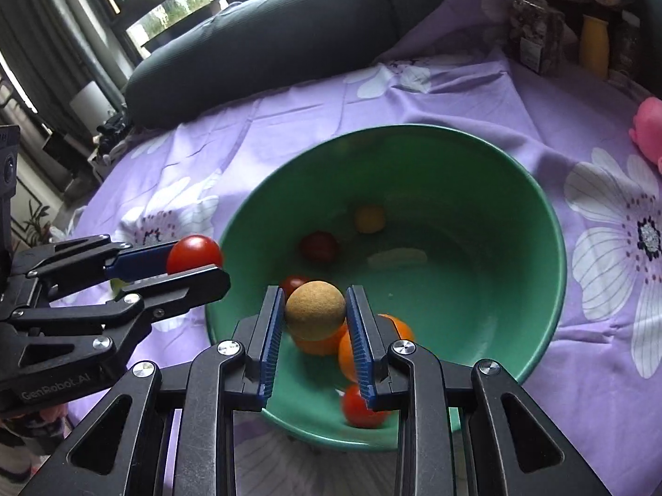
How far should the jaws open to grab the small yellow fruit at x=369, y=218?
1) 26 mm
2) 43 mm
1
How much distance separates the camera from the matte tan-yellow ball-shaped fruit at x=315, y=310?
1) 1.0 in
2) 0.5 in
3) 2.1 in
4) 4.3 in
4
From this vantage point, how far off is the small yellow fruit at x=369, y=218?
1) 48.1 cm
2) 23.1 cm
2
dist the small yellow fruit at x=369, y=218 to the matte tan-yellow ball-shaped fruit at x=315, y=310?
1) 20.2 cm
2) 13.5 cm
2
